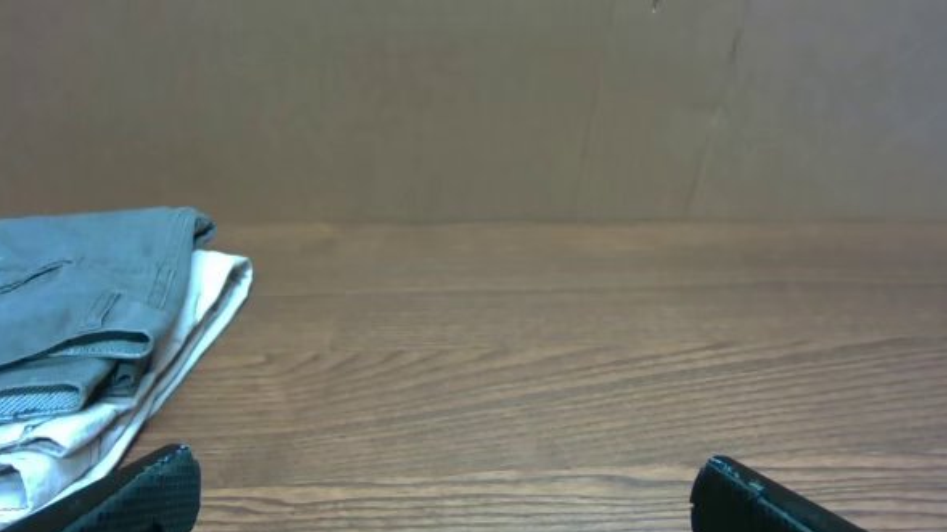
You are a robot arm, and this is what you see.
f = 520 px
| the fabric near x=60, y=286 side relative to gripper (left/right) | left |
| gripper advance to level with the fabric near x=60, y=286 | 21.7 cm |
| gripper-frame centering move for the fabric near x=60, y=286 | 24.1 cm left / 6.6 cm down |
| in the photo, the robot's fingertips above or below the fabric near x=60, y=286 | below |
